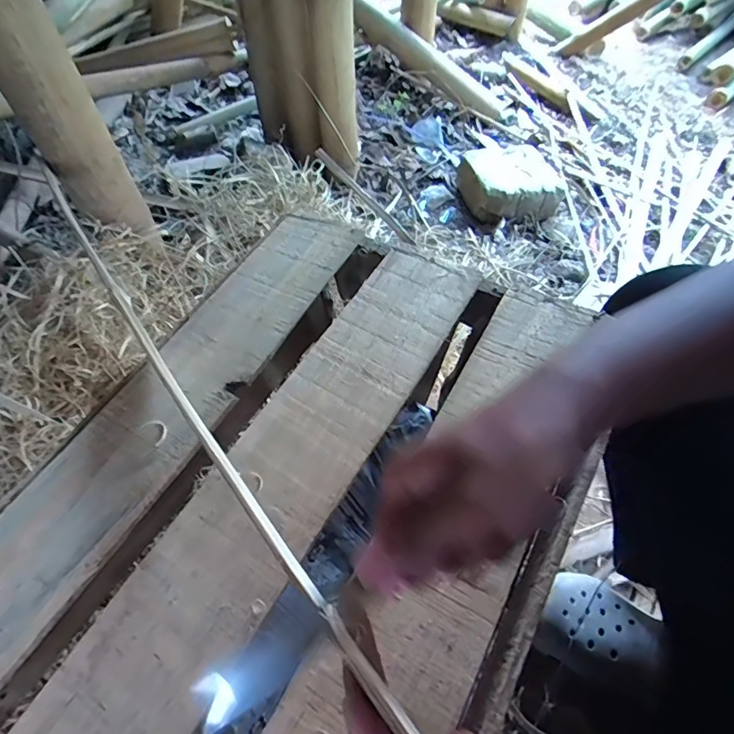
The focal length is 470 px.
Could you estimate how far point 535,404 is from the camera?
0.747 feet

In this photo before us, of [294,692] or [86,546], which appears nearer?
[294,692]

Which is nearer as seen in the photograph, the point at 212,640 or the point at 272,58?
the point at 212,640

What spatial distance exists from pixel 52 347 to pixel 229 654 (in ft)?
1.675

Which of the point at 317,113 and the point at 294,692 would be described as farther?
the point at 317,113

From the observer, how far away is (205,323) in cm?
42.4

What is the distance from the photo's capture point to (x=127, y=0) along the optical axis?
4.078ft

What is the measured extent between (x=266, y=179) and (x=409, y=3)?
92.8cm

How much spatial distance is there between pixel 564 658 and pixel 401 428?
330mm

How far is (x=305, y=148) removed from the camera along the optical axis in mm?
1166

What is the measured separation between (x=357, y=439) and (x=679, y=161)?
1436mm

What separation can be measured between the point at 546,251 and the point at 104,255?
2.954 ft

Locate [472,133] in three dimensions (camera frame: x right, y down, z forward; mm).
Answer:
(300, -664, 1333)

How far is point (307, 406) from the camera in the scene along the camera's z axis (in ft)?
1.214

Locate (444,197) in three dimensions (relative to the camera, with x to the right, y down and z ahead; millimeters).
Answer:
(198, -431, 1195)

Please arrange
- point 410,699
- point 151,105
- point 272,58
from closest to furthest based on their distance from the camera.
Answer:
point 410,699 < point 272,58 < point 151,105

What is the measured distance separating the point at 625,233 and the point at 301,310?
99.5 cm

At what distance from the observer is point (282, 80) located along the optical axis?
105.6 centimetres

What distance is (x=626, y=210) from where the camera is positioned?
3.786 ft

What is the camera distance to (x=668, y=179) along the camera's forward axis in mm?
1243

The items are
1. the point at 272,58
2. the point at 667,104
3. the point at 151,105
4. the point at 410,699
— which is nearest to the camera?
the point at 410,699

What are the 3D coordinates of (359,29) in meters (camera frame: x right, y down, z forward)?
(-0.024, -1.045, 1.454)

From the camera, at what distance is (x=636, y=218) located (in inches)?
44.32
